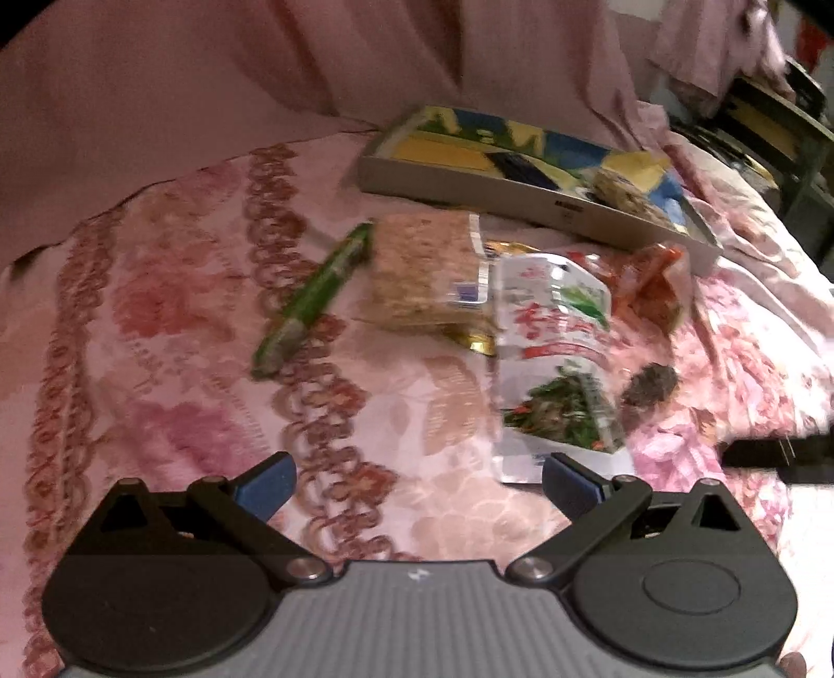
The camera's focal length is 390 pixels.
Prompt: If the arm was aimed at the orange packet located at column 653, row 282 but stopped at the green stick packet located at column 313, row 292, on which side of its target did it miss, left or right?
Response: Left.

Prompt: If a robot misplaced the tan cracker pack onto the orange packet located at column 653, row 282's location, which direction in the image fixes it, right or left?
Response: Left.

